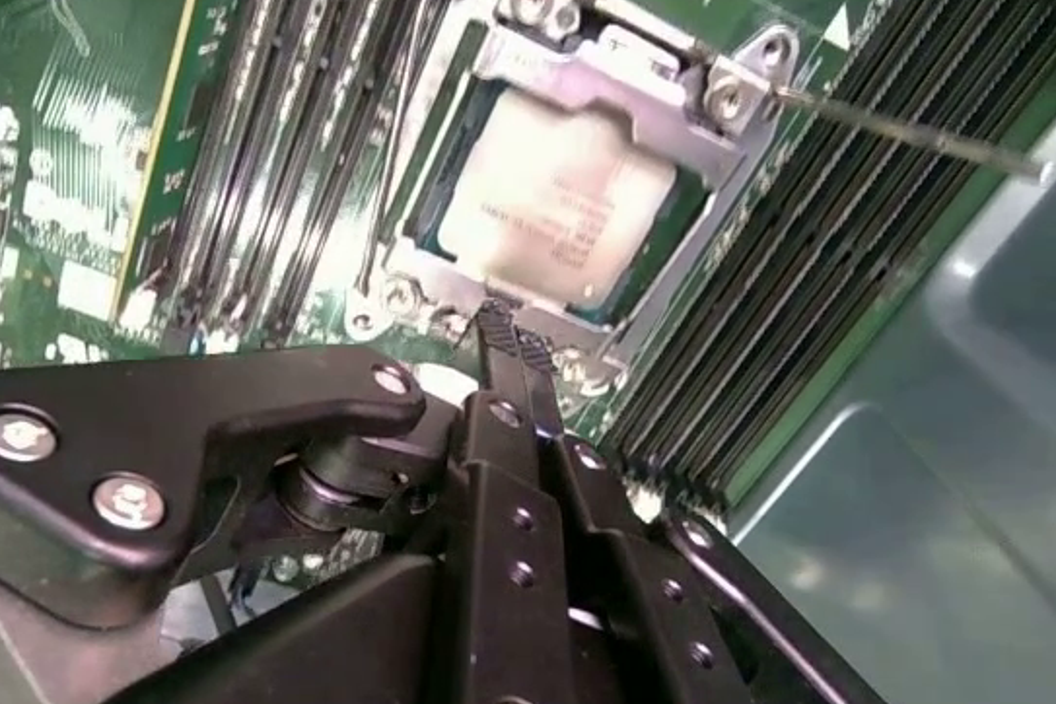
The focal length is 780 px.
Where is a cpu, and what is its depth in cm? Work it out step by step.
Pixel: (568, 187)
Edge pixels: (467, 156), (641, 243)
Apparent size = √((641 − 467)² + (243 − 156)²) = 195 px
Physical size ≈ 4.4 cm
Distance from the camera = focal length × physical size ÷ apparent size = 780 × 4.4 ÷ 195 = 17.6 cm
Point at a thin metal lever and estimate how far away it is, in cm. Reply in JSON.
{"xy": [915, 137], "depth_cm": 12.2}
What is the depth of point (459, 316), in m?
0.187
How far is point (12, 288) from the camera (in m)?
0.193
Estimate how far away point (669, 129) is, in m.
0.154
